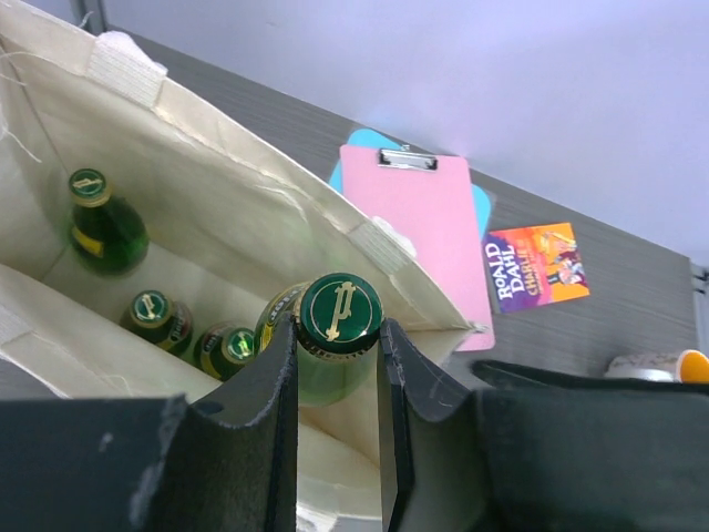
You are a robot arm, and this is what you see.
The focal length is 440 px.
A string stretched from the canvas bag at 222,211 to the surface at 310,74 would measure 31 centimeters.
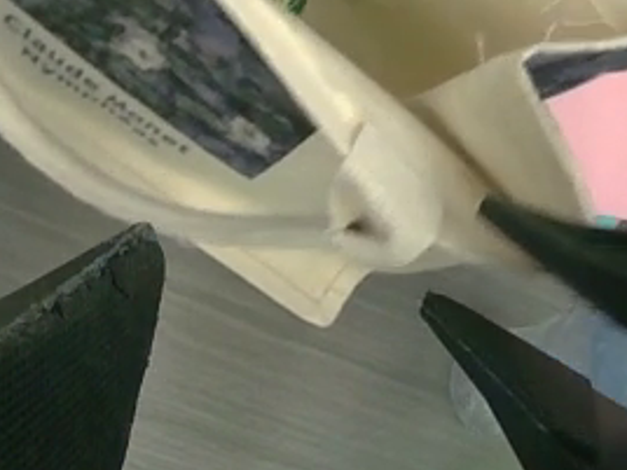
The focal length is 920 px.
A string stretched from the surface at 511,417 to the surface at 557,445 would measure 2 centimeters.
